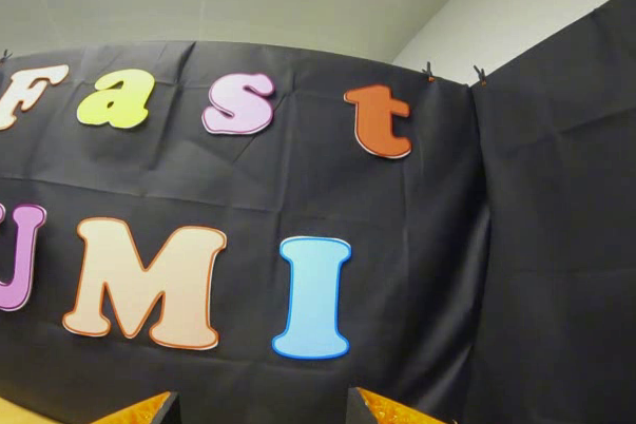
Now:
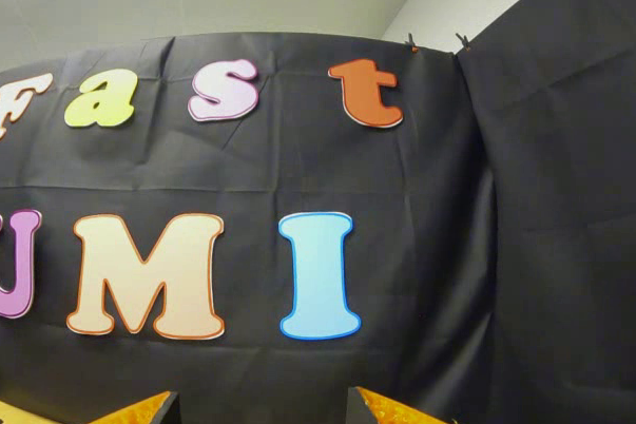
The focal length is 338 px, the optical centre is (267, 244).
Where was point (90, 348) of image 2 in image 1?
[84, 348]
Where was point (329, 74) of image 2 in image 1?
[345, 98]
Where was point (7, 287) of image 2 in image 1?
[5, 280]
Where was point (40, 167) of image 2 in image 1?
[49, 161]
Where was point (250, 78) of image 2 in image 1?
[266, 94]
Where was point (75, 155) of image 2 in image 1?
[85, 153]
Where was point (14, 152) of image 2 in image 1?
[23, 143]
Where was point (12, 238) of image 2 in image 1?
[13, 232]
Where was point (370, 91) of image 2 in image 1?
[383, 119]
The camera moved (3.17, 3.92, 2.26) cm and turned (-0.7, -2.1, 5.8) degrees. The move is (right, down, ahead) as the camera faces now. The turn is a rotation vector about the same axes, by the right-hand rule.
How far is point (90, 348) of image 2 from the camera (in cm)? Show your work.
Match in image 1: (84, 348)
Lens distortion: too large to triangulate
Estimated depth ≈ 66.0 cm
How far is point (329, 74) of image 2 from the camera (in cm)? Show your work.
Match in image 1: (345, 98)
Lens distortion: too large to triangulate
Estimated depth ≈ 85.2 cm
